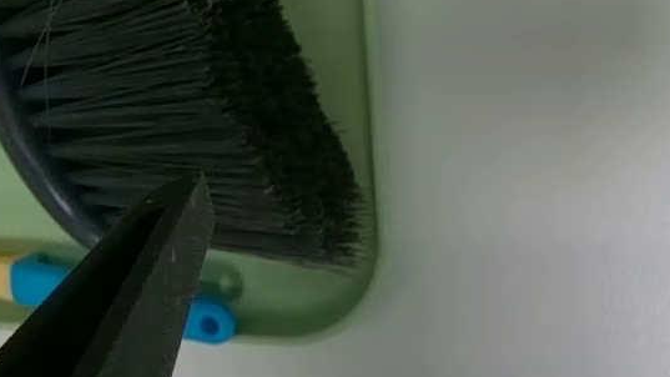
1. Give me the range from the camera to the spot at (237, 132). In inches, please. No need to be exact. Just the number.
7
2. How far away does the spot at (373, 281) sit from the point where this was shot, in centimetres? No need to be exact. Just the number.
24
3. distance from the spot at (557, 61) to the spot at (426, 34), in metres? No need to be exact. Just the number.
0.04
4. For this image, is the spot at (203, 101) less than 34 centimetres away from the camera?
Yes
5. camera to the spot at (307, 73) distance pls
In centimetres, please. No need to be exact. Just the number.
24
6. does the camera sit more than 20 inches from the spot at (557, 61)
No
